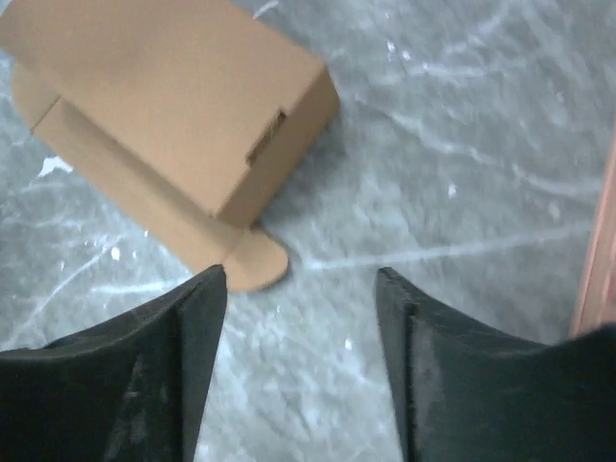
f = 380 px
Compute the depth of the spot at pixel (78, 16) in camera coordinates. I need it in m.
approximately 0.206 m
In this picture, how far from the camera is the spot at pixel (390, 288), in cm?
approximately 12.2 cm
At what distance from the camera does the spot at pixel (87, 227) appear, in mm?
approximately 269 mm
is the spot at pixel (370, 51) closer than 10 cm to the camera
no
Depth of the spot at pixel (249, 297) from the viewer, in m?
approximately 0.240 m
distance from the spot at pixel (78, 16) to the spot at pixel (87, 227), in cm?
approximately 13.6 cm
